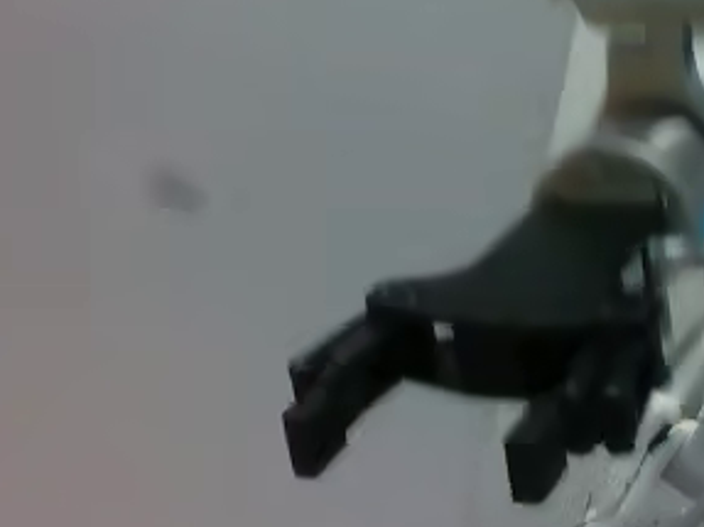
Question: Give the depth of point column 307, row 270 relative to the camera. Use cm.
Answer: 83.7 cm.

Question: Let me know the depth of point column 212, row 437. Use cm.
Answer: 83.8 cm.

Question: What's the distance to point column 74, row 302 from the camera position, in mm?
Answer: 847 mm.

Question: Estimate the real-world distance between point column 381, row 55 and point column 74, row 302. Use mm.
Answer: 219 mm.

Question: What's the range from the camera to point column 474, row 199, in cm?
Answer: 83.1 cm.

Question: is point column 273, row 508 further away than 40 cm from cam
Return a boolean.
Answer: True

